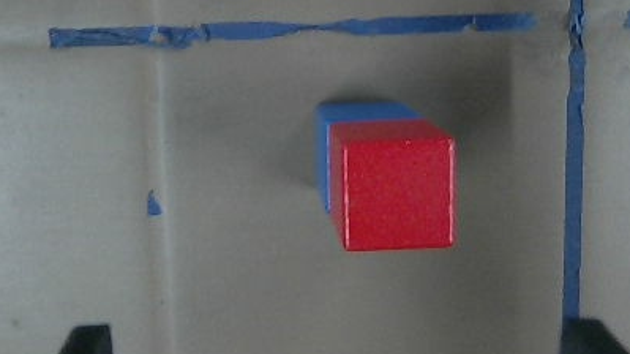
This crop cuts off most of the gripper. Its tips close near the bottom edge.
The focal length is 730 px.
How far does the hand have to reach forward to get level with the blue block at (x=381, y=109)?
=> 23.1 centimeters.
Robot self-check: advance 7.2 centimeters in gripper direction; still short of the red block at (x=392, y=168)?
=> Yes.
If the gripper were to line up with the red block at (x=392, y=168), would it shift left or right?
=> Right.
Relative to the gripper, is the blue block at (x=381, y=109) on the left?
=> No.
